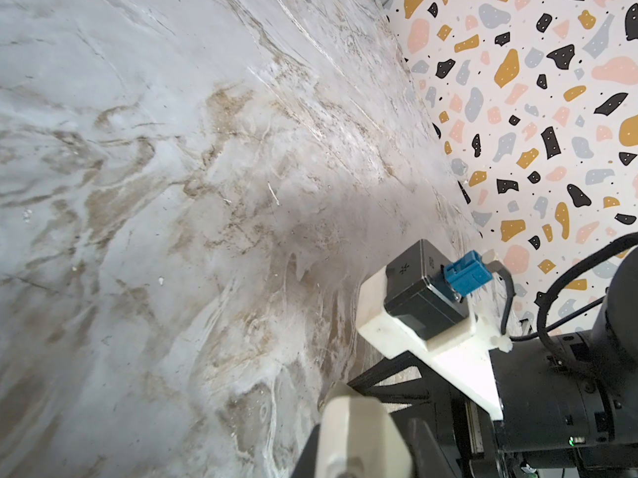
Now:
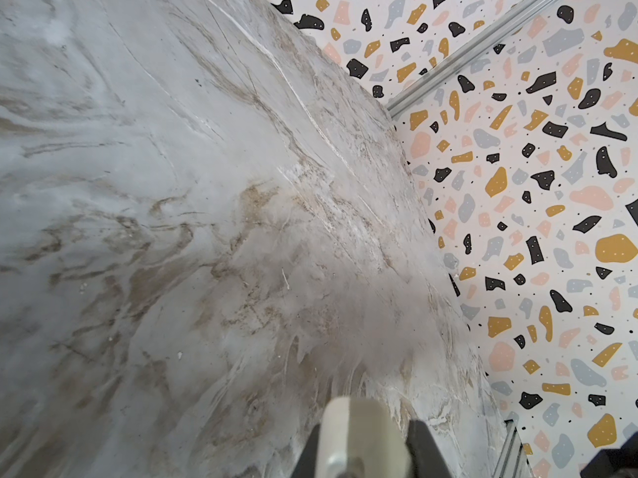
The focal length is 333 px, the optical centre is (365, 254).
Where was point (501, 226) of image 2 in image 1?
[513, 120]
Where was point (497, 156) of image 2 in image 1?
[507, 36]
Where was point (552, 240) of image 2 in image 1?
[570, 128]
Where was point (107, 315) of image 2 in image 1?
[64, 243]
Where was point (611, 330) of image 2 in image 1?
[633, 219]
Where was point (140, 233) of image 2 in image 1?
[88, 149]
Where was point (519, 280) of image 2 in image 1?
[533, 177]
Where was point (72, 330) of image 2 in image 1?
[25, 262]
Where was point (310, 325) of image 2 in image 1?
[307, 241]
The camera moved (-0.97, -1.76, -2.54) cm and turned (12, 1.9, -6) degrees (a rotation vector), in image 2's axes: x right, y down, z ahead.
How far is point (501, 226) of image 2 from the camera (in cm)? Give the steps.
Match in image 1: (513, 120)
Lens distortion: small, but non-square pixels can throw off triangulation
Depth by eye ≈ 72.9 cm
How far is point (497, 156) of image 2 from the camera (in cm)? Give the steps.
Match in image 1: (507, 36)
Lens distortion: small, but non-square pixels can throw off triangulation
Depth by eye ≈ 73.7 cm
